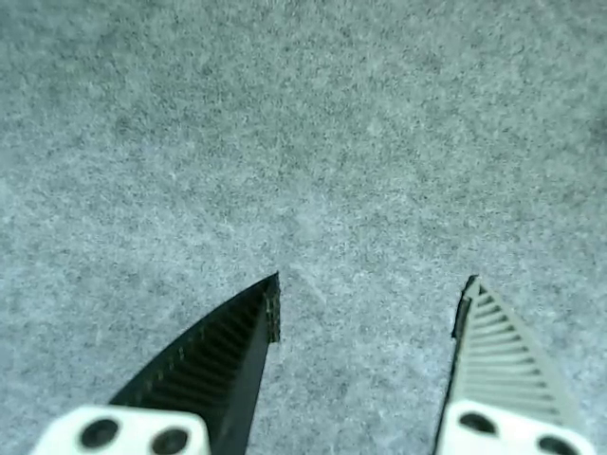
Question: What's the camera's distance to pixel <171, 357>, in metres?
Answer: About 0.093 m.

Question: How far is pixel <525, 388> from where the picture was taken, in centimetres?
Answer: About 8.4 cm.

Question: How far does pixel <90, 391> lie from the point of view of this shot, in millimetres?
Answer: About 181 mm.

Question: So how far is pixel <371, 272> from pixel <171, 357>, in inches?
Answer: About 4.2 in.

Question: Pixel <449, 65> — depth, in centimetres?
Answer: About 16.9 cm.

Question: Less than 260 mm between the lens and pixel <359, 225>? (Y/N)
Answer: Y.

